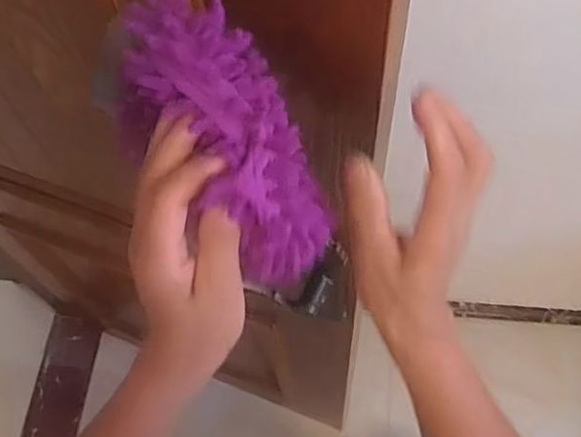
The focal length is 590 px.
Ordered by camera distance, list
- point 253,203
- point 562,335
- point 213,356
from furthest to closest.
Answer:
point 562,335 → point 213,356 → point 253,203

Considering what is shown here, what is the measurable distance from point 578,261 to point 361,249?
116.0cm

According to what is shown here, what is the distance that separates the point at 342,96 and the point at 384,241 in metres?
0.094

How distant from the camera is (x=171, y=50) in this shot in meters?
0.288

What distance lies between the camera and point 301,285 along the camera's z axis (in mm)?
614

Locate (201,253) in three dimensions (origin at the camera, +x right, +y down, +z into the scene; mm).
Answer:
(-48, 19, 318)

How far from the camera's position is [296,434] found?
1417 millimetres

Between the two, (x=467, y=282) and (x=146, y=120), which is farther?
(x=467, y=282)

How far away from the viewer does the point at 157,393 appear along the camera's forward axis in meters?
0.359

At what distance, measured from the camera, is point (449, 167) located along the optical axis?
0.333 meters

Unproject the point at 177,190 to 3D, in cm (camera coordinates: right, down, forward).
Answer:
(-5.7, -1.4, 29.8)

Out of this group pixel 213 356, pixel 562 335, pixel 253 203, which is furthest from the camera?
pixel 562 335

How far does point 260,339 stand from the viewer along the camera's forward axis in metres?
1.058

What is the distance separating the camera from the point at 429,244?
34.7 cm

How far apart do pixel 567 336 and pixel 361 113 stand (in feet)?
4.576

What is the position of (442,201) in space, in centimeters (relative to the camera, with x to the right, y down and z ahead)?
(8.7, -0.9, 33.9)

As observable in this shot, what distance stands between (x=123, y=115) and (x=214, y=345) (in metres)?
0.140

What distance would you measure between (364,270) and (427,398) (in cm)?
12.1

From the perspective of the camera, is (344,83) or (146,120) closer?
(146,120)

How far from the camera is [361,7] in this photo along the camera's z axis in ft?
1.022

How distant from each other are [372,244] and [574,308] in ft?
4.259

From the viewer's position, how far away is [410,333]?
0.389 metres

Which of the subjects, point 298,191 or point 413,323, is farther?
point 413,323
